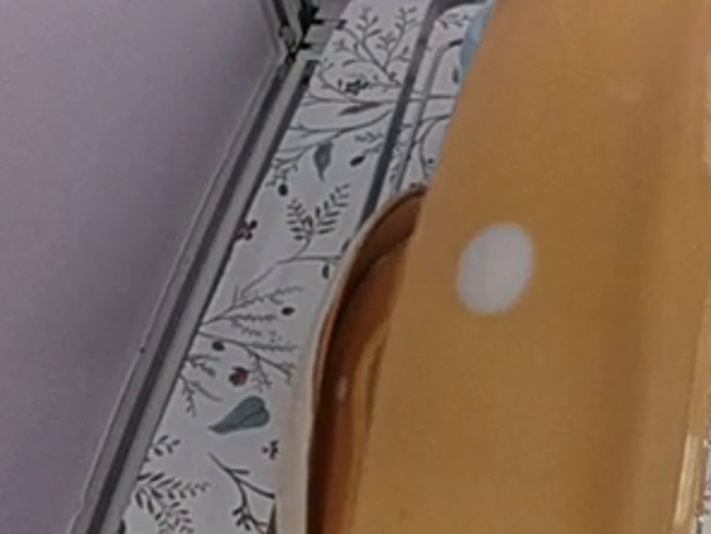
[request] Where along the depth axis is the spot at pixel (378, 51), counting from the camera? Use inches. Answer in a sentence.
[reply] Measured from the camera, the spot at pixel (378, 51) is 22.6 in away.
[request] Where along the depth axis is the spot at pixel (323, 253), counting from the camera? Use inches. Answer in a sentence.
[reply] Measured from the camera, the spot at pixel (323, 253) is 19.0 in away.
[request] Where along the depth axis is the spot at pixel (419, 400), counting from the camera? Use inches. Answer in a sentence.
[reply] Measured from the camera, the spot at pixel (419, 400) is 2.6 in away.
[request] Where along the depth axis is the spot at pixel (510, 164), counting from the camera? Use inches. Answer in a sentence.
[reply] Measured from the camera, the spot at pixel (510, 164) is 2.6 in away.
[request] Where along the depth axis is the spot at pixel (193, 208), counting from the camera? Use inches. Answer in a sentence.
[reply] Measured from the camera, the spot at pixel (193, 208) is 22.0 in away.
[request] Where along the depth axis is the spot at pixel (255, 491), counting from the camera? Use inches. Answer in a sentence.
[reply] Measured from the camera, the spot at pixel (255, 491) is 16.0 in away.
